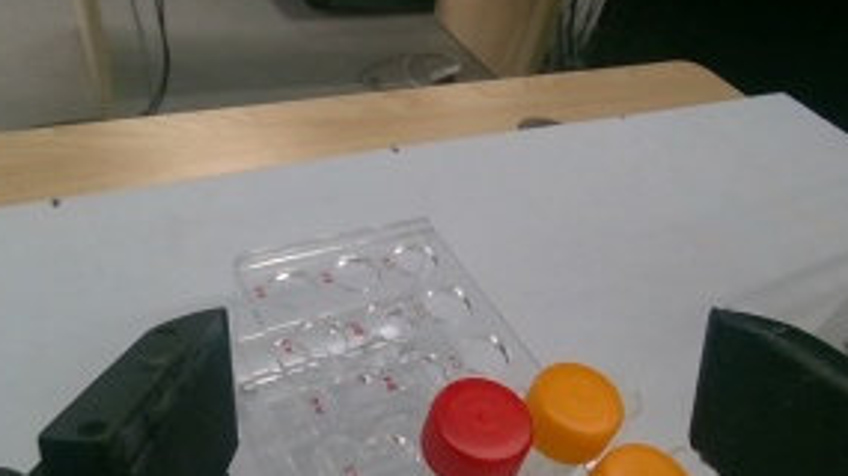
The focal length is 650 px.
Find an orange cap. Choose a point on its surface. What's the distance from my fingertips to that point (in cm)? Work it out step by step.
Where the fingertips would meet: pixel (457, 375), depth ≈ 11.2 cm
Orange cap: pixel (572, 400), depth ≈ 13.8 cm
Forward = object depth - fingertip depth = 13.8 - 11.2 = 2.6 cm
Right of the fingertips ≈ 2.7 cm
Down from the fingertips ≈ 0.7 cm
Straight-line distance = sqrt(forward^2 + right^2 + down^2) = sqrt(2.6^2 + 2.7^2 + 0.7^2) = 3.8 cm
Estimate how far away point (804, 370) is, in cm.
8.1
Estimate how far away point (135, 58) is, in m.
1.729
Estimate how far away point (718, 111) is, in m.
0.527
